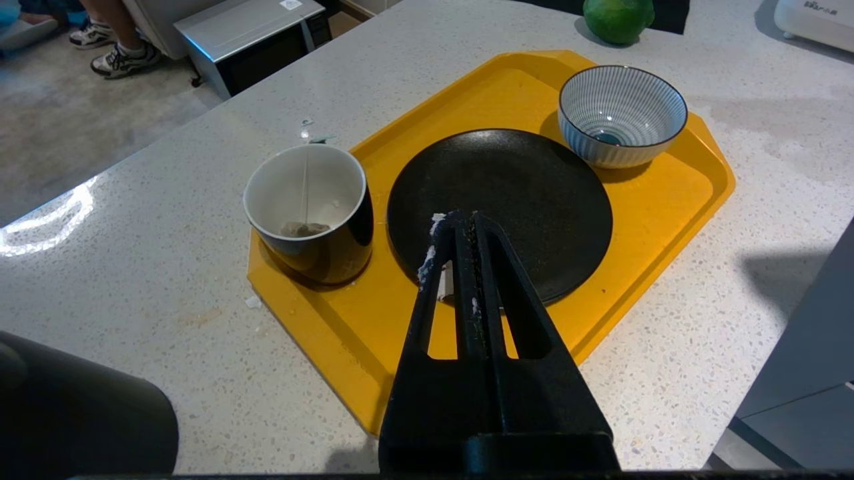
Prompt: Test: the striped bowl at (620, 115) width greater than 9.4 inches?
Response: No

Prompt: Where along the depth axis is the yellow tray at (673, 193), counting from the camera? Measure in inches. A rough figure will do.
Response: It's 17 inches away.

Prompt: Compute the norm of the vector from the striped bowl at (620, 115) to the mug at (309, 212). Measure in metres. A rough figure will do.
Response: Just about 0.33 metres.

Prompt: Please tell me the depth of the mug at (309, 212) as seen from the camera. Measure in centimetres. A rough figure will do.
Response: I'd say 37 centimetres.

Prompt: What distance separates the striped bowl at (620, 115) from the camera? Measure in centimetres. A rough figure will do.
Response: I'd estimate 45 centimetres.

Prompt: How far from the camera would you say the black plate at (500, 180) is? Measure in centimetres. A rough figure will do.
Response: About 43 centimetres.

